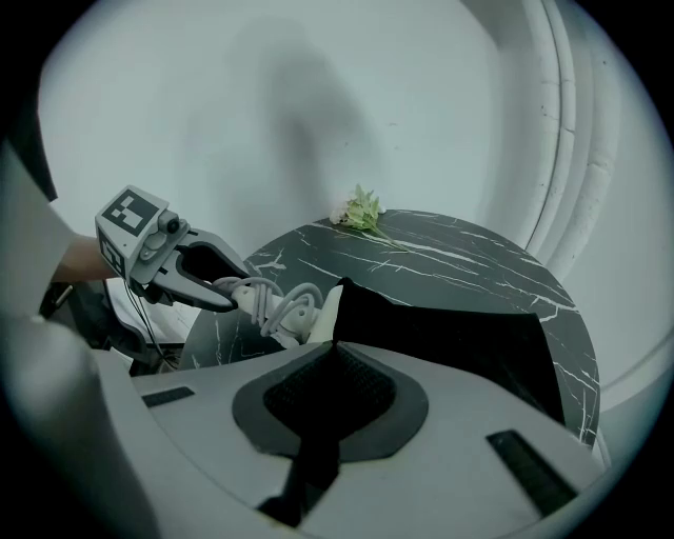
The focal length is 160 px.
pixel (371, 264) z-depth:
12 inches
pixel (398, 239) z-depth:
15 inches
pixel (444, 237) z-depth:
14 inches
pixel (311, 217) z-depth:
20 inches
